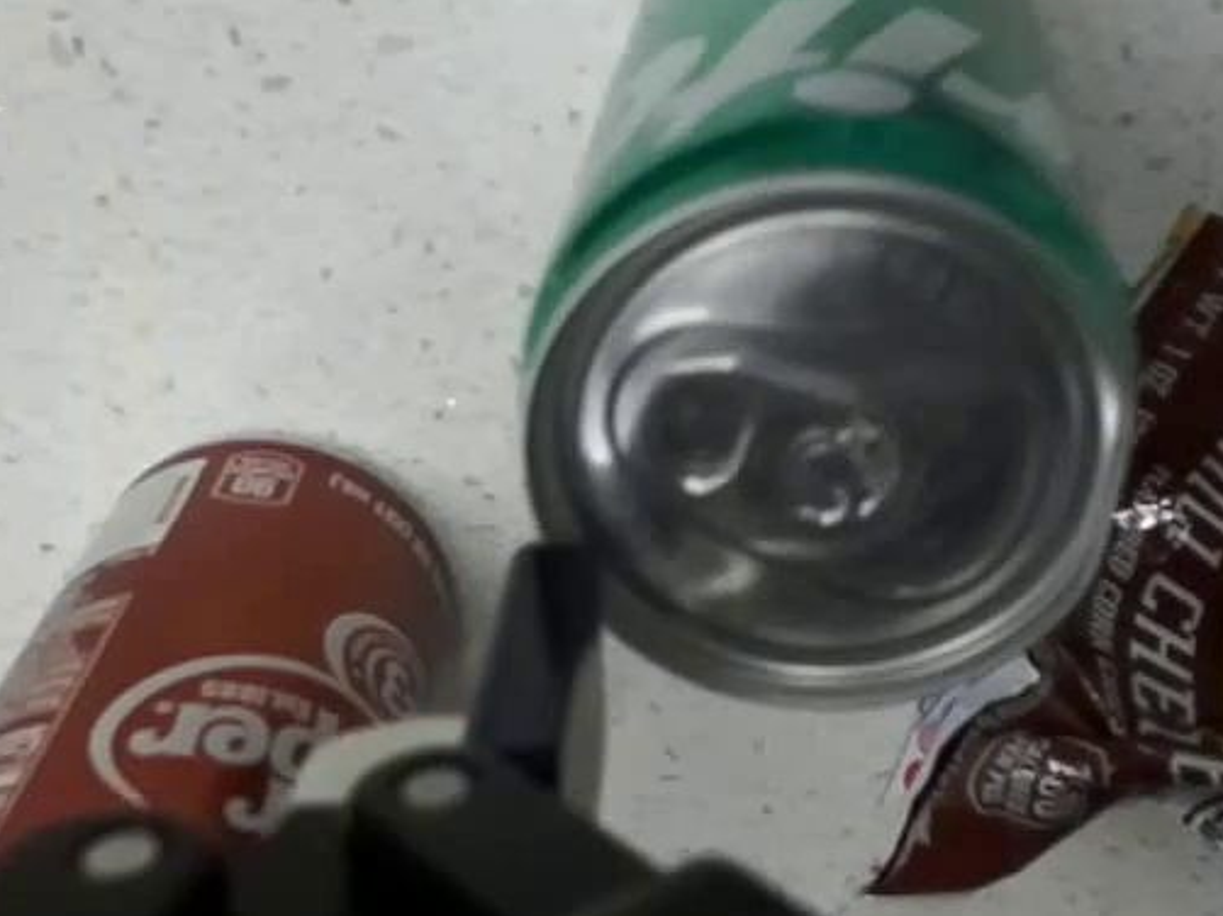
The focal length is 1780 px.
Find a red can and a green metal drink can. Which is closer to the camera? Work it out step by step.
Red can: at (247, 634), depth ~ 23.0 cm
Green metal drink can: at (831, 366), depth ~ 15.1 cm
Compare the depths: 15.1 < 23.0
Closer: green metal drink can
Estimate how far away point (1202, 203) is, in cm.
25.4
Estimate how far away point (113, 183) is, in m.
0.256
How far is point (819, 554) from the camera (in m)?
0.159
